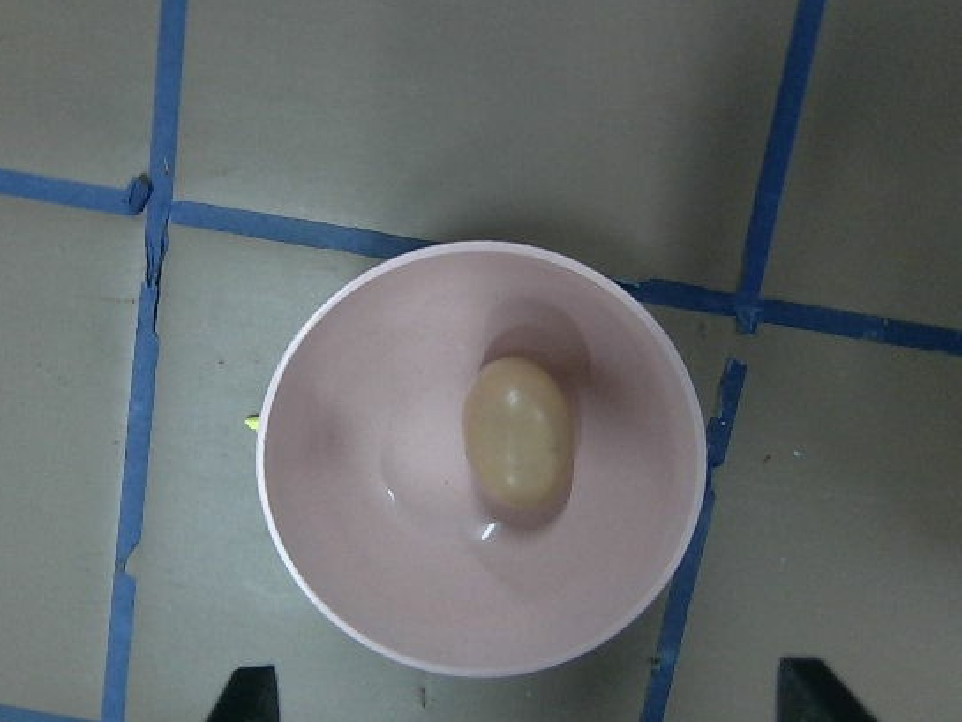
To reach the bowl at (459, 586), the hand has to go left.
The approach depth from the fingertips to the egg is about 134 mm.
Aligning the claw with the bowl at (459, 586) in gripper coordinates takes 12 mm left and 35 mm down.
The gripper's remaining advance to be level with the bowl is 153 mm.
